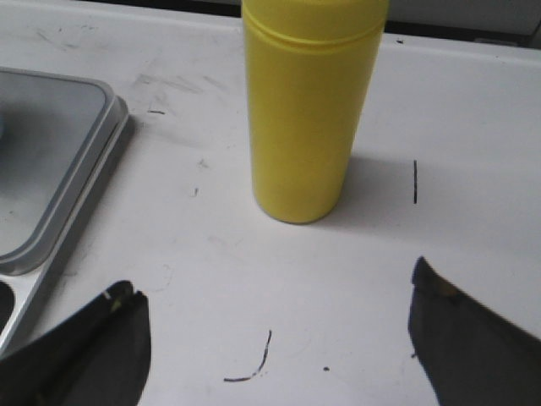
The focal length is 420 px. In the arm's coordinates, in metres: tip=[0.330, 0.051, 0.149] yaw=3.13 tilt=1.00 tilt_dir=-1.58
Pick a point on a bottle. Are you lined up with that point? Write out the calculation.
Bottle: at (310, 50)
Going straight down, the gripper lands at: (283, 403)
Gap right in the image ≈ 0.016 m
Gap up in the image ≈ 0.099 m
Image right, in the arm's axes = (cos(yaw), sin(yaw)) = (cos(3.13), sin(3.13)) = (-1.000, 0.012)
Image up, in the arm's axes = (-sin(yaw), cos(yaw)) = (-0.012, -1.000)
Move = gap right * image right + gap up * image up = 0.016 * (-1.000, 0.012) + 0.099 * (-0.012, -1.000) = (-0.017, -0.099) m
Goal = tip + move = (0.330, 0.051) + (-0.017, -0.099) = (0.313, -0.048) m
Distance to move = sqrt((-0.017)^2 + (-0.099)^2) = 0.100 m
Lined up (within 0.02 m)? 0.100 >= 0.02, so no
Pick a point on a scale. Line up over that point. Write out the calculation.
Scale: at (64, 128)
Going straight down, the gripper lands at: (283, 403)
Gap right in the image ≈ -0.141 m
Gap up in the image ≈ 0.161 m
Image right, in the arm's axes = (cos(yaw), sin(yaw)) = (cos(3.13), sin(3.13)) = (-1.000, 0.012)
Image up, in the arm's axes = (-sin(yaw), cos(yaw)) = (-0.012, -1.000)
Move = gap right * image right + gap up * image up = -0.141 * (-1.000, 0.012) + 0.161 * (-0.012, -1.000) = (0.139, -0.163) m
Goal = tip + move = (0.330, 0.051) + (0.139, -0.163) = (0.469, -0.112) m
Distance to move = sqrt(0.139^2 + (-0.163)^2) = 0.214 m
Lined up already (within 0.02 m)? 0.214 >= 0.02, so no
